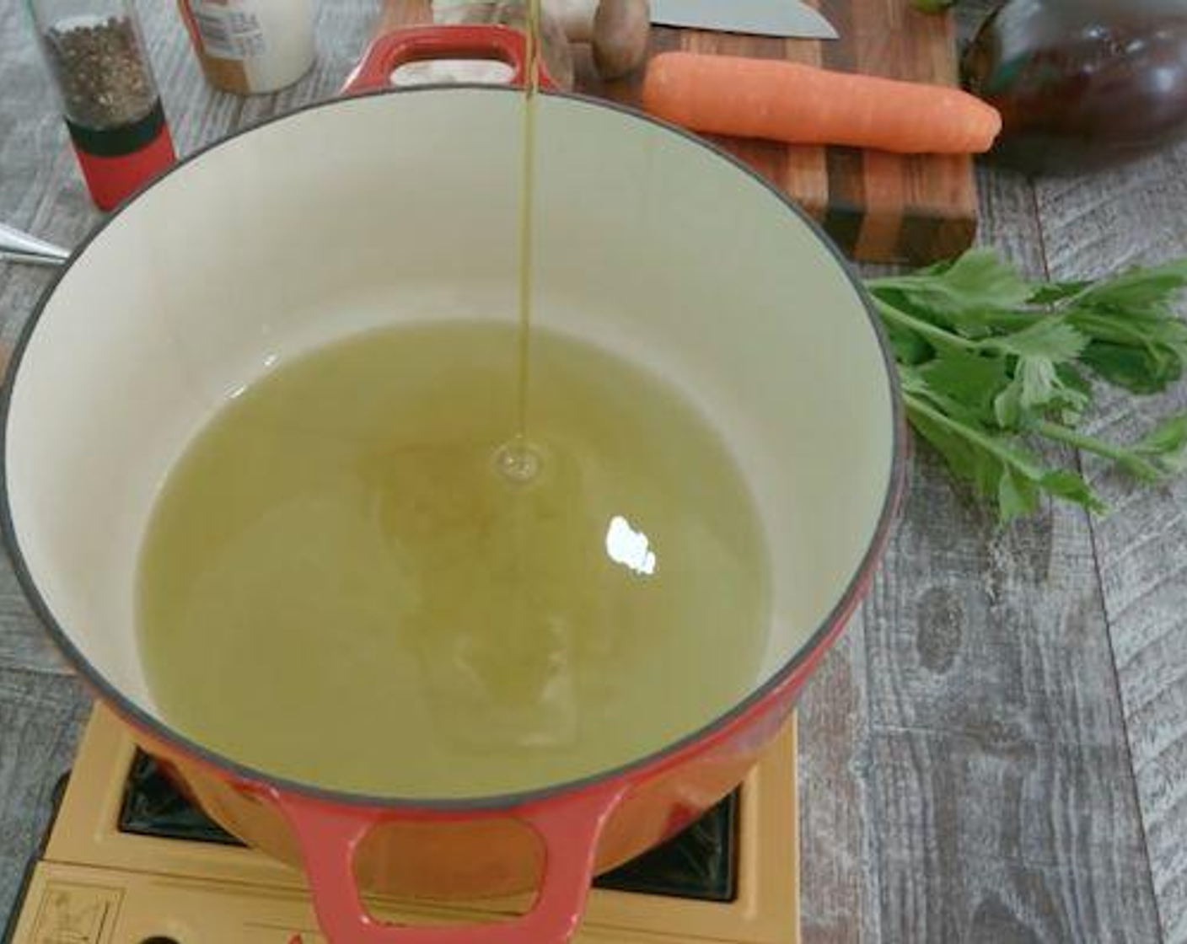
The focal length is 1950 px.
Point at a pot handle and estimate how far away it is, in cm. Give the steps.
Location: (439, 50)
Opposite edges: (354, 69), (525, 43)
Size in pixels = √((525 - 354)² + (69 - 43)²) = 173 px
True size ≈ 7.6 cm
Depth = focal length × true size / size in pixels = 1950 × 7.6 / 173 = 85.7 cm
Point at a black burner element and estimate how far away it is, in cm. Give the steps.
Location: (642, 875)
Opposite edges: (125, 804), (733, 866)
Size in pixels = √((733 - 125)² + (866 - 804)²) = 611 px
True size ≈ 23.4 cm
Depth = focal length × true size / size in pixels = 1950 × 23.4 / 611 = 74.7 cm
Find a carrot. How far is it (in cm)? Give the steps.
Location: (813, 106)
Opposite edges: (646, 84), (998, 127)
Size in pixels = √((998 - 646)² + (127 - 84)²) = 355 px
True size ≈ 18.4 cm
Depth = focal length × true size / size in pixels = 1950 × 18.4 / 355 = 101.1 cm
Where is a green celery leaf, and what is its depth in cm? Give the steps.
Location: (995, 462)
Opposite edges: (907, 412), (1097, 510)
Size in pixels = √((1097 - 907)² + (510 - 412)²) = 214 px
True size ≈ 9.6 cm
Depth = focal length × true size / size in pixels = 1950 × 9.6 / 214 = 87.5 cm
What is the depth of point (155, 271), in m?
0.822
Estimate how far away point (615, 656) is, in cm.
82.6
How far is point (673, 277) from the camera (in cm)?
90.3
